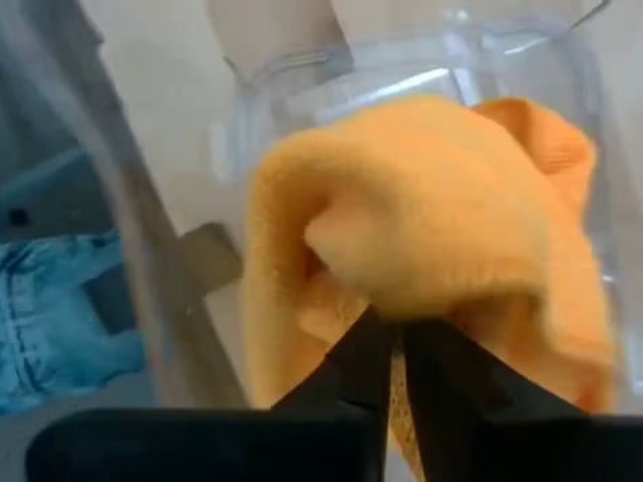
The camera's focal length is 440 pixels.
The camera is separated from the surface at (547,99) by 16.1 centimeters.
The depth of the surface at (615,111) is 16.1 centimeters.
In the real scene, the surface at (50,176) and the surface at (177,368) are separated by 71.8 centimeters, point to point.
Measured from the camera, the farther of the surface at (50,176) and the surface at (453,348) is the surface at (50,176).
